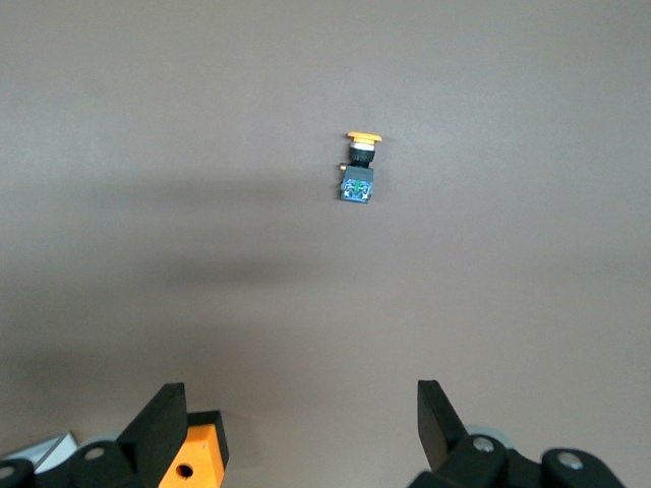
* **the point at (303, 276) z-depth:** 497 millimetres.
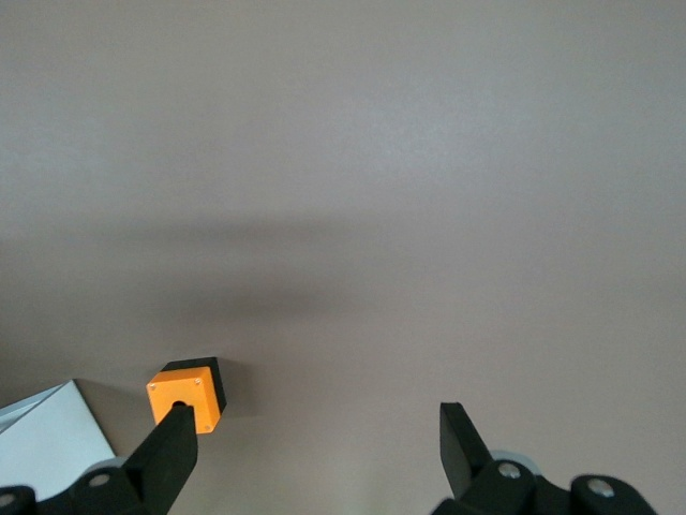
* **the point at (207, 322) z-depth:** 569 millimetres.
